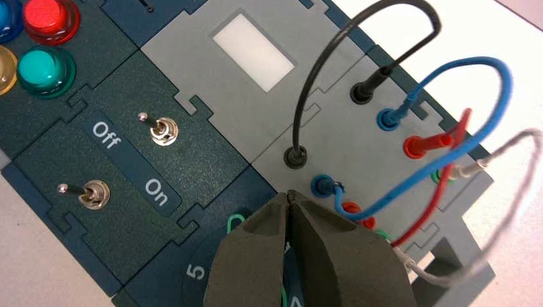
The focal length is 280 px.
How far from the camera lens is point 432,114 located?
6.68 inches

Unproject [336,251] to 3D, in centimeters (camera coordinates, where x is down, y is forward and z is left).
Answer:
(2.7, 7.7, -1.8)

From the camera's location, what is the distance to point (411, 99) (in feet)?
0.439

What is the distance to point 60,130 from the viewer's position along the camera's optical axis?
163 millimetres

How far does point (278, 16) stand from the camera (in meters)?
0.173

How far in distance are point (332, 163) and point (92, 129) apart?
0.472ft

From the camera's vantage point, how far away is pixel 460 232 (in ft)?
0.534

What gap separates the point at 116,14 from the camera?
17.0 centimetres

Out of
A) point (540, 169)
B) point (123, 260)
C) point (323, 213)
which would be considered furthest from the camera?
point (540, 169)

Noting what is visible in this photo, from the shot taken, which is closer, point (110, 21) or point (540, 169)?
point (110, 21)

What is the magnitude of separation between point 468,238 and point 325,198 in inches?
3.47

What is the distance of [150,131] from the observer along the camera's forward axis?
0.538 ft

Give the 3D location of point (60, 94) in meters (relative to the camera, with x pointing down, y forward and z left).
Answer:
(-0.035, 0.164, 0.126)

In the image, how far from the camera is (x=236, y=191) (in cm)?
16.2

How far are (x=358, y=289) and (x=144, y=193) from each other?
0.435 feet

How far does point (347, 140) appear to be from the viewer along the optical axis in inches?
6.56

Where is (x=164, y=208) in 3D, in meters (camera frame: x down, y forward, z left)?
(0.032, 0.161, 0.062)

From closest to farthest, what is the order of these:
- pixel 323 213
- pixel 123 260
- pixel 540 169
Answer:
pixel 323 213
pixel 123 260
pixel 540 169

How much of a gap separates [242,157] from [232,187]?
1.9cm

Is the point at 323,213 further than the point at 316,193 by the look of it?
No

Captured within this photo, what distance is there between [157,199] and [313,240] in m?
0.107

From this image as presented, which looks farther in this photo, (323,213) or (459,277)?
(459,277)

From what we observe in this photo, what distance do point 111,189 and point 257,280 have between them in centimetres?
12.8
